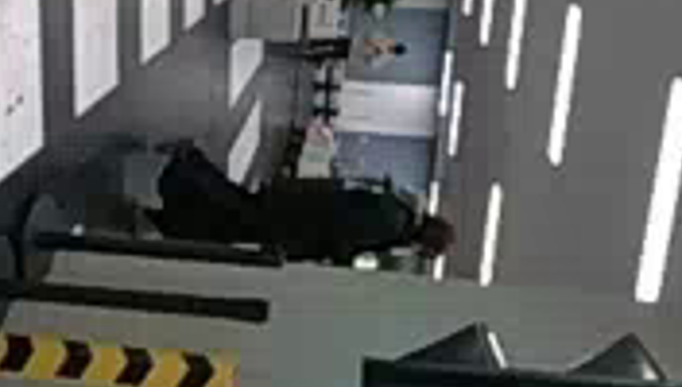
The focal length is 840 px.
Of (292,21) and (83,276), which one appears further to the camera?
(292,21)

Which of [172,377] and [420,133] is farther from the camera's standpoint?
[420,133]

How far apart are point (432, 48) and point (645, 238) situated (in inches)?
411.94

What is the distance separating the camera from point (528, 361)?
9.243ft

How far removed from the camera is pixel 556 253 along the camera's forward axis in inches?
256.74

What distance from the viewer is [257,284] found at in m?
3.232

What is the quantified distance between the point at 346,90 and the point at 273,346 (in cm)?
1258.5

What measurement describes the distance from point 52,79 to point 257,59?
5.609 meters

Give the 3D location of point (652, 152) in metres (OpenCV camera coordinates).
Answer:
(1.658, -0.229, 4.606)

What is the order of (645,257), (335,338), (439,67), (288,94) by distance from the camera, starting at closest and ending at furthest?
(335,338) < (645,257) < (288,94) < (439,67)

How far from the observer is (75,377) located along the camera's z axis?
2.610 m

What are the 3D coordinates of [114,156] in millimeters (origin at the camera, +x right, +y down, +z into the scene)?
(-1053, -173, 3842)

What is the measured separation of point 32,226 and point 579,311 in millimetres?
1968

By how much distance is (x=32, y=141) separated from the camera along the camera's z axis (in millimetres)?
2844

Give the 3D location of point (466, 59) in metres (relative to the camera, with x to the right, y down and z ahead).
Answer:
(1.837, -1.992, 12.419)

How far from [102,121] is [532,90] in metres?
5.037

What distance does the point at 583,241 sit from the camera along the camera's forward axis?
5844 millimetres

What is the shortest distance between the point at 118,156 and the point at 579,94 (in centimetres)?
360.7

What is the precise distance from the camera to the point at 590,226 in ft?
18.572

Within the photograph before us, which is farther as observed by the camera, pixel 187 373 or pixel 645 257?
pixel 645 257

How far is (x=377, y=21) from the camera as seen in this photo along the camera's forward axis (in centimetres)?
1467.1

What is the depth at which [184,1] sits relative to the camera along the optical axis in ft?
16.158

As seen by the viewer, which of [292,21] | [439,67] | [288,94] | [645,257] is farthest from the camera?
[439,67]
